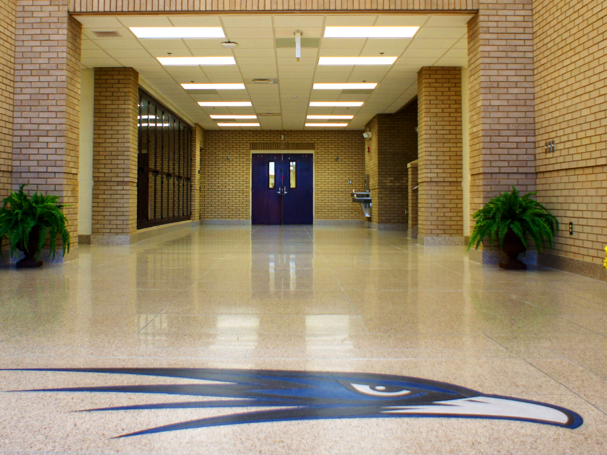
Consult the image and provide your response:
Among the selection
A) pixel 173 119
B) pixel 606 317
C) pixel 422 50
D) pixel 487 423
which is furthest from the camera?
pixel 173 119

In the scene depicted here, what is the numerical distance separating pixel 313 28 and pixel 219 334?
5.62 meters

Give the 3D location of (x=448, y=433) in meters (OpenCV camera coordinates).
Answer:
(0.44, 0.64, 1.68)

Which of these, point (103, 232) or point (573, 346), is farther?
point (103, 232)

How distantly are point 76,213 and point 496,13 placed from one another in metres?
5.77

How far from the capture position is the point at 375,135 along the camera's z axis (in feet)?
49.2

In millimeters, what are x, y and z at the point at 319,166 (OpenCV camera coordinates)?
(522, -2078, 18167)

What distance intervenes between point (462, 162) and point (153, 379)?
8290mm

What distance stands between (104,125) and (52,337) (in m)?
7.34

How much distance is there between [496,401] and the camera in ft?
6.41

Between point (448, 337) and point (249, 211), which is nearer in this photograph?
point (448, 337)

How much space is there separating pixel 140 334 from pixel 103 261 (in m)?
4.08

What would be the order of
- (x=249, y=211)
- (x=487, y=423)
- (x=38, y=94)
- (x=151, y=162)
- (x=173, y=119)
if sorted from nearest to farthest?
(x=487, y=423) < (x=38, y=94) < (x=151, y=162) < (x=173, y=119) < (x=249, y=211)

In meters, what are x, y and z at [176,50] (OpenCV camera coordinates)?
(-2.02, -2.80, 8.38)

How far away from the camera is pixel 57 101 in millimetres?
6240

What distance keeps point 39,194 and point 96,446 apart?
5.25 meters

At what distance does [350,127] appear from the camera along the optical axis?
1724 cm

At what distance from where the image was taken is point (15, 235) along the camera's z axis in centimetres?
541

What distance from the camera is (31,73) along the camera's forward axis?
20.5 feet

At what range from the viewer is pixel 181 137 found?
14529mm

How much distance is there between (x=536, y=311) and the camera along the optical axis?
3.63 m

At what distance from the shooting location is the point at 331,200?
18.2m

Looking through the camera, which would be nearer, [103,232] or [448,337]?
[448,337]
